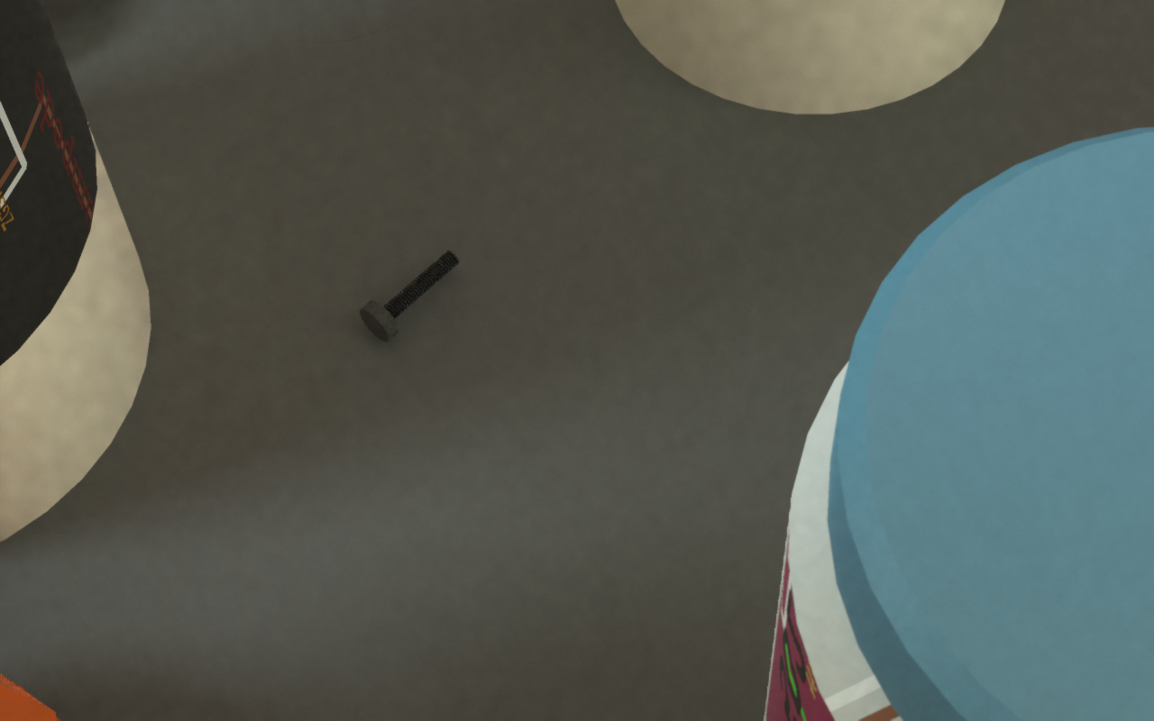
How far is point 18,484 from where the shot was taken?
0.321 meters

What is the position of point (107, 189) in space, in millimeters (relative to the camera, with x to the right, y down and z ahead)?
(-75, -27, 326)

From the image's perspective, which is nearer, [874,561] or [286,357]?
[874,561]

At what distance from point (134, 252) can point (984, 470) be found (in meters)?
0.219

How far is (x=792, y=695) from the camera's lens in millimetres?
183

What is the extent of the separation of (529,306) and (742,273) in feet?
0.121

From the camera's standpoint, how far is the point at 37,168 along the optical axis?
11.33 inches

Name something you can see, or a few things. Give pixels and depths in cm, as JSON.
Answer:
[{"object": "bolt", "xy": [388, 313], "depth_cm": 34.1}]

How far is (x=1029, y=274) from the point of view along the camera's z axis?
166 mm

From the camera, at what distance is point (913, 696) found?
0.510ft

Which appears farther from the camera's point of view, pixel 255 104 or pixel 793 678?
pixel 255 104

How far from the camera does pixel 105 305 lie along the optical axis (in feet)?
1.057

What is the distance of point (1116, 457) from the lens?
157 millimetres

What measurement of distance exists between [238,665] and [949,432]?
0.597 ft

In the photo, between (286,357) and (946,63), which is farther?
(946,63)

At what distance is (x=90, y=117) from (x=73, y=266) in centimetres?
7.5

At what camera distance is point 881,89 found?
365 mm

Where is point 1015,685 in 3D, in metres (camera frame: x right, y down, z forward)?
(0.032, 0.023, 0.148)
